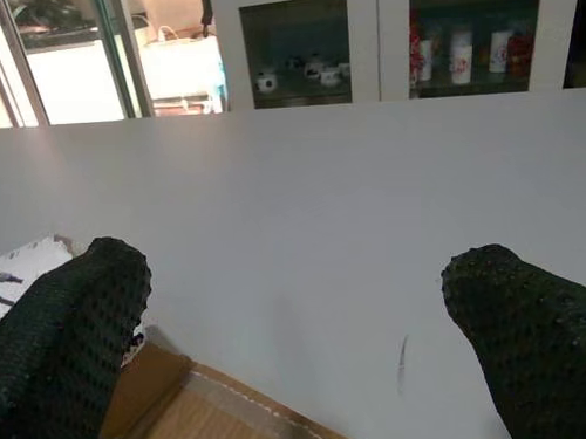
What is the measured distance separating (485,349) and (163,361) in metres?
0.159

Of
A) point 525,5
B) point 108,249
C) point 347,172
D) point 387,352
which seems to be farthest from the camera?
point 525,5

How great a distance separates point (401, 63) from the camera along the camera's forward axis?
967 millimetres

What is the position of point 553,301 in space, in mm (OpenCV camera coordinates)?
(38, 12, 71)

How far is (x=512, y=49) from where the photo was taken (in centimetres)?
94.9

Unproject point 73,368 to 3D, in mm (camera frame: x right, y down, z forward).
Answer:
(-32, 22, 67)

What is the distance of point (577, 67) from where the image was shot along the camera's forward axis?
937 mm

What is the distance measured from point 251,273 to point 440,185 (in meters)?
0.164

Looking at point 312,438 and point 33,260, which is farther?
point 33,260

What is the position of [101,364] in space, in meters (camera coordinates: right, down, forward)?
(-0.032, 0.024, 0.077)

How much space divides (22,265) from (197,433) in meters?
0.167

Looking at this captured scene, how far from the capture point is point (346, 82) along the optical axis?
3.462ft

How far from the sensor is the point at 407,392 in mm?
192

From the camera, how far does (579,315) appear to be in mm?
68

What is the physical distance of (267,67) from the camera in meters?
1.068

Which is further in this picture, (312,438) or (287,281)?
(287,281)

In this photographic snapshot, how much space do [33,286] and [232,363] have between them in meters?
0.154

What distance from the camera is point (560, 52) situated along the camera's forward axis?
0.895m

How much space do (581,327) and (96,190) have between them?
0.446 m

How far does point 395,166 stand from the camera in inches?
15.74

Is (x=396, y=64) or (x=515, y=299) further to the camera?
(x=396, y=64)

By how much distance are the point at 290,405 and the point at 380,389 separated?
3.8 centimetres

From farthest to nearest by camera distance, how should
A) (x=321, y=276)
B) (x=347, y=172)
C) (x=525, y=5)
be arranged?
(x=525, y=5) → (x=347, y=172) → (x=321, y=276)
